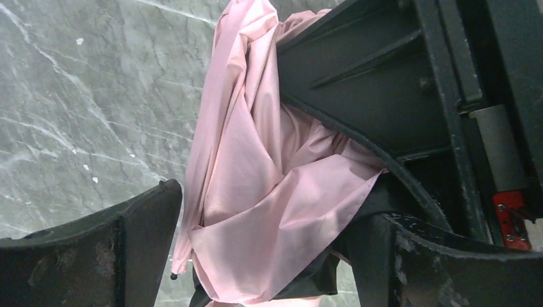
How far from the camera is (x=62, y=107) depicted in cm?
18.7

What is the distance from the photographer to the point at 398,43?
0.313 feet

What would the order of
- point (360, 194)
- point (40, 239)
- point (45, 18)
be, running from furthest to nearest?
point (45, 18), point (360, 194), point (40, 239)

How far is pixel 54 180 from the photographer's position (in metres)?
0.200

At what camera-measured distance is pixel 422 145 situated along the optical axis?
0.098 meters

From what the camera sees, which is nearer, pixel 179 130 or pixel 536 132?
pixel 536 132

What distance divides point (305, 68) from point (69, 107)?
16.5 centimetres

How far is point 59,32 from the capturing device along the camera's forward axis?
17.5 cm

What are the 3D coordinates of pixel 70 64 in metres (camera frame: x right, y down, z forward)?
(-0.132, -0.059, 0.179)

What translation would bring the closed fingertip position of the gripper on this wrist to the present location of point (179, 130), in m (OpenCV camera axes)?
(-0.055, -0.034, 0.035)

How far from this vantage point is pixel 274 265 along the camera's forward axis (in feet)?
0.372

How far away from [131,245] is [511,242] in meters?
0.125

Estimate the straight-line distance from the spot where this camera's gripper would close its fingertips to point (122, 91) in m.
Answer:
0.114

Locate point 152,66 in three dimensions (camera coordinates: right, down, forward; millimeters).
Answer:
(-76, -57, 176)

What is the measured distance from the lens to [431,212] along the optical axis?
92 mm

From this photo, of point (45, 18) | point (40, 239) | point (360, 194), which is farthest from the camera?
point (45, 18)

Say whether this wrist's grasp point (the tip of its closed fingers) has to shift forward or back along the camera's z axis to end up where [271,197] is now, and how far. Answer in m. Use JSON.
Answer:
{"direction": "back", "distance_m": 0.033}

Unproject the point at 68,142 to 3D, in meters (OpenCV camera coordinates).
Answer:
(-0.142, -0.009, 0.192)

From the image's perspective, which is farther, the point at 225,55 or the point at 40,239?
the point at 225,55

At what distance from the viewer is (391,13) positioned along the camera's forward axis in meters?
0.102

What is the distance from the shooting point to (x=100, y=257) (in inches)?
3.11

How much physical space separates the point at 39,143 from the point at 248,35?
17.6cm

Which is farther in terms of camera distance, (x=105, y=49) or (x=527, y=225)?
(x=105, y=49)

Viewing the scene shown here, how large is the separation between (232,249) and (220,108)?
0.062m

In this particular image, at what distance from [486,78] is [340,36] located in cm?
5.4

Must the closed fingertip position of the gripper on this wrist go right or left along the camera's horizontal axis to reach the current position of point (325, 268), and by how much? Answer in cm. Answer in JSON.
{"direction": "right", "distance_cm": 3.4}

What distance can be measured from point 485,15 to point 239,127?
9.2cm
